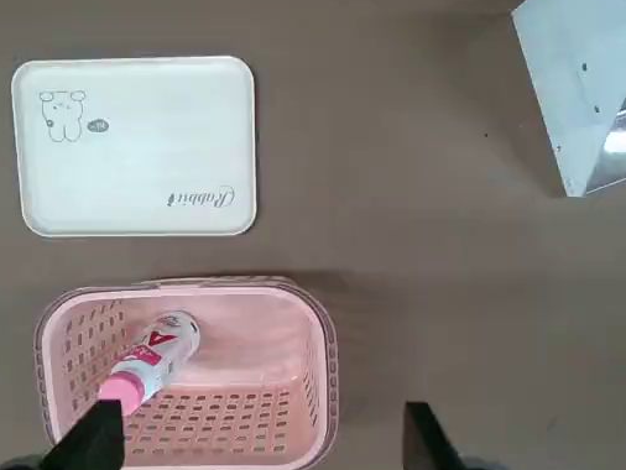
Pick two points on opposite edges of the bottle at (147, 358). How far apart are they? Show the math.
True span ≈ 5.5 cm
Edge pixels: (133, 346), (172, 380)
Apparent span = √((172 - 133)² + (380 - 346)²) = 52 px
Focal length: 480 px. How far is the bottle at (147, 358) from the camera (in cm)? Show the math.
Distance from the camera = focal length × true span / apparent span = 480 × 5.5 / 52 = 50.8 cm
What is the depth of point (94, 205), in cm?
62.5
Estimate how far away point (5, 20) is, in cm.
59.8
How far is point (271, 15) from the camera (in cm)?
58.5
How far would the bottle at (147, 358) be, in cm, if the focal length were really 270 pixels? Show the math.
Distance from the camera = focal length × true span / apparent span = 270 × 5.5 / 52 = 28.6 cm
